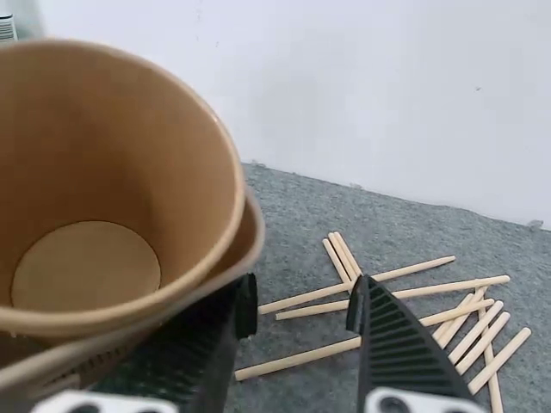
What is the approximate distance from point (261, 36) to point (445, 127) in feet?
0.711

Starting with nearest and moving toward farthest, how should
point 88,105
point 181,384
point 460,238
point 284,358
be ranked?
point 181,384, point 88,105, point 284,358, point 460,238

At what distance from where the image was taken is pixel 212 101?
461 mm

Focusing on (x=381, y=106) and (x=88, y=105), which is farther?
(x=381, y=106)

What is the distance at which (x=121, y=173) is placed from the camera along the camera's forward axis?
16.7 centimetres

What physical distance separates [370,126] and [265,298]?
24.1 cm

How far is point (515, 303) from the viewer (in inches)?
12.19

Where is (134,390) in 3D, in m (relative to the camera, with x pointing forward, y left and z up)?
(0.077, 0.027, -0.037)

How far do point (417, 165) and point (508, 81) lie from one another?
0.117 meters

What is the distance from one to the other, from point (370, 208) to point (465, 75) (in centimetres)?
15.9

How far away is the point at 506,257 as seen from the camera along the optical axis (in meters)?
0.361

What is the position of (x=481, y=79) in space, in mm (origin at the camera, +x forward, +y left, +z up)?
(383, -203, 123)

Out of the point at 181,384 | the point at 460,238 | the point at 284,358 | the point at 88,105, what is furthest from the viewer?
the point at 460,238

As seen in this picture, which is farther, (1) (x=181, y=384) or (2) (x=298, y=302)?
(2) (x=298, y=302)

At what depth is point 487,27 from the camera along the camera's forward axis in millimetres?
359

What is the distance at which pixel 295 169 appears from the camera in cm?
48.0

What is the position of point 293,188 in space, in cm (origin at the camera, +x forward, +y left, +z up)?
(43.7, -2.2, 1.9)

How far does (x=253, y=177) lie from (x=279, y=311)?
0.659 ft

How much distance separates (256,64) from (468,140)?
24.1cm

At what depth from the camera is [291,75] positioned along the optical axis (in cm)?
42.4

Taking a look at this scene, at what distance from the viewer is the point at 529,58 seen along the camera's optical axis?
363mm

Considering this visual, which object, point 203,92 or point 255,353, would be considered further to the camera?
point 203,92

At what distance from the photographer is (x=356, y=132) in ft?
1.440
